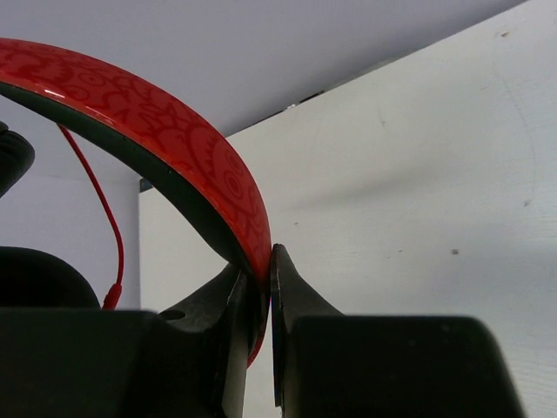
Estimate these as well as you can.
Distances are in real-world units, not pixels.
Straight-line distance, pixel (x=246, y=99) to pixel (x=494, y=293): 384 millimetres.
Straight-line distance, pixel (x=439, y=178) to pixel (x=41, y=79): 341 millimetres.
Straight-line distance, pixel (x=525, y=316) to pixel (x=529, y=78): 206 millimetres.
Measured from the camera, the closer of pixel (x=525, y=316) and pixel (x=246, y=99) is pixel (x=525, y=316).
